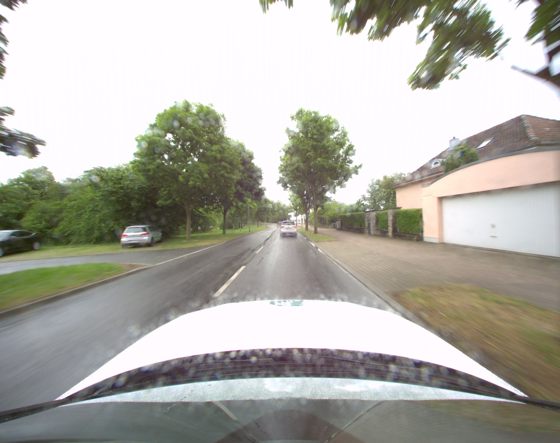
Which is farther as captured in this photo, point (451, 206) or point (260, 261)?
point (451, 206)

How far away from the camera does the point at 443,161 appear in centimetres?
1326

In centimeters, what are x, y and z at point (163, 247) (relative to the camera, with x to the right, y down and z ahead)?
(-796, 176, 1389)

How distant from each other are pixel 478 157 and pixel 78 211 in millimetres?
31064

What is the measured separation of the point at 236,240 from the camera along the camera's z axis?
17262 mm

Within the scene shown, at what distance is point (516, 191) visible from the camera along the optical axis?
24.8ft

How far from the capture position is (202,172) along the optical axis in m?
14.0

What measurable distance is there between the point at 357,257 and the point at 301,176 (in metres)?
13.2

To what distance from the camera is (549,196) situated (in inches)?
263

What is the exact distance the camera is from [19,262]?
10.5 m

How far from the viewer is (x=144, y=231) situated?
13.7m

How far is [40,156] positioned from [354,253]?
33.5ft

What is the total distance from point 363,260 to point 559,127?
5827 millimetres

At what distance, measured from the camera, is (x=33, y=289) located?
4756mm

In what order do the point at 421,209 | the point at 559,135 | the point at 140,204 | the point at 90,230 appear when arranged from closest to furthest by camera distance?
1. the point at 559,135
2. the point at 421,209
3. the point at 140,204
4. the point at 90,230

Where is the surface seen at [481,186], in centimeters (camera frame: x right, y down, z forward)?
(795, -135, 843)

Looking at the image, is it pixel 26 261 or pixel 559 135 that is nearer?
pixel 559 135

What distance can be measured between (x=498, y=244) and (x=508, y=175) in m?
2.65

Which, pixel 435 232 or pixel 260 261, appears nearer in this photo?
pixel 260 261

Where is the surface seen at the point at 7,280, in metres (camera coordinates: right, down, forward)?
(-7.58, 1.62, 5.75)

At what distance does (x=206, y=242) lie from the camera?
15702mm

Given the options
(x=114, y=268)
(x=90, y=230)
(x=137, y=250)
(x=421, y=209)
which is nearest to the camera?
(x=114, y=268)

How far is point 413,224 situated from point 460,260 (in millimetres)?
6792
